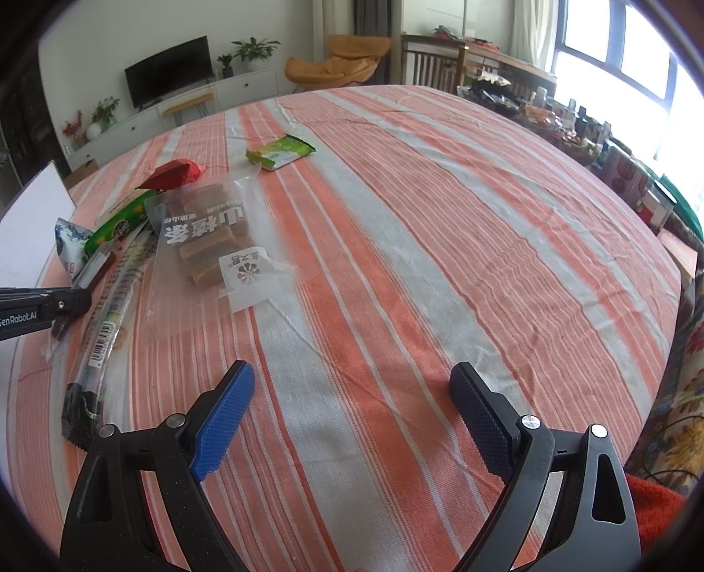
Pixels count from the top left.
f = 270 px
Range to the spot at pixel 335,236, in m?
0.171m.
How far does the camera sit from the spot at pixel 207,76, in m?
1.729m.
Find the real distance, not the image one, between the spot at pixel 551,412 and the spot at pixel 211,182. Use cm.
27.0cm.
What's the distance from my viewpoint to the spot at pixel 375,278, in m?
0.149m.
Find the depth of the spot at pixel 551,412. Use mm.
97mm.
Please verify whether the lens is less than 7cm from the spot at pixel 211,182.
Nope.
